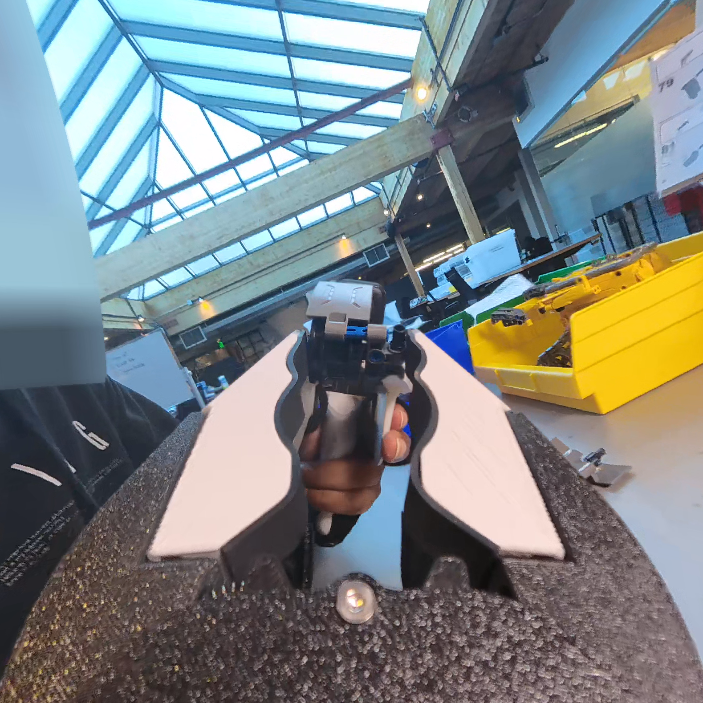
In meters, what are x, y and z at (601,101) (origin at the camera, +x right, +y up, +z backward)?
(3.197, 3.134, -4.672)

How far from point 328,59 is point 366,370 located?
6.171m

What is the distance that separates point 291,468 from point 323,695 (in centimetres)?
4.0

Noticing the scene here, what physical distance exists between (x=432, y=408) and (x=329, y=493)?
0.526 ft

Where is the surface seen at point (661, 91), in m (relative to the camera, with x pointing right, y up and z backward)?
(0.306, 0.252, -0.360)

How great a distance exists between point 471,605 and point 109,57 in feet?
20.684

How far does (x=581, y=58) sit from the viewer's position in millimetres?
4191

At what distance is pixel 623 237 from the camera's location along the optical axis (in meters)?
4.890

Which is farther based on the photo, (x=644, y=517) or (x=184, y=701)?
(x=644, y=517)

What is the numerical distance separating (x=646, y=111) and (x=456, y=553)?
18.931ft

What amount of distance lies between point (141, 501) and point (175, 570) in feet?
0.058

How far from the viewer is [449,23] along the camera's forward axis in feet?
13.581

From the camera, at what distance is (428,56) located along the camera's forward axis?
4661mm

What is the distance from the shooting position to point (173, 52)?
477.8 cm

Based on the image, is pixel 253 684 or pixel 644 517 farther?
pixel 644 517

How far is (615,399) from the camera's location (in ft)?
1.070

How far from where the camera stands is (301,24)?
14.856ft

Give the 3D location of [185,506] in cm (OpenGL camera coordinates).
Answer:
(-3.2, -3.0, -6.8)

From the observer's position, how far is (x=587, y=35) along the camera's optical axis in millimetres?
4048

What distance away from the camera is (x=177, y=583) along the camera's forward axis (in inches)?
2.20

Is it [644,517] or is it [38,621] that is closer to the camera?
[38,621]
